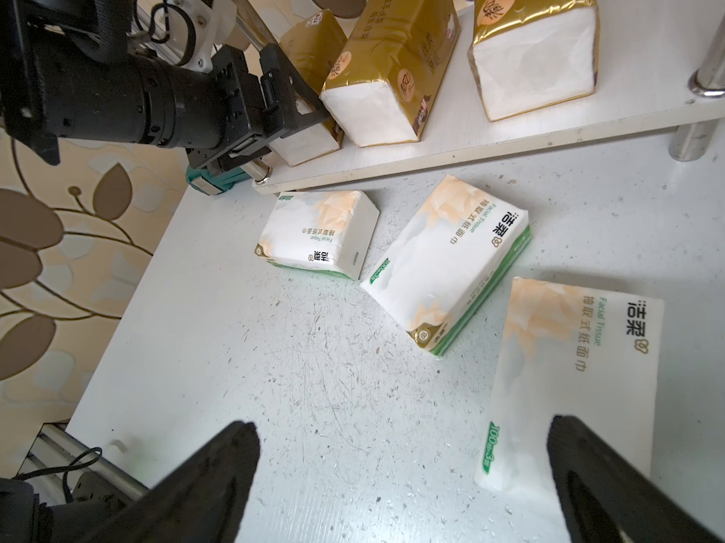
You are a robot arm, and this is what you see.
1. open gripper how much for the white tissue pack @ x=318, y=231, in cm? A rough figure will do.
9 cm.
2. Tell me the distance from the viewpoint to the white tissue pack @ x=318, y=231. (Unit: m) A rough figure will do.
0.34 m.
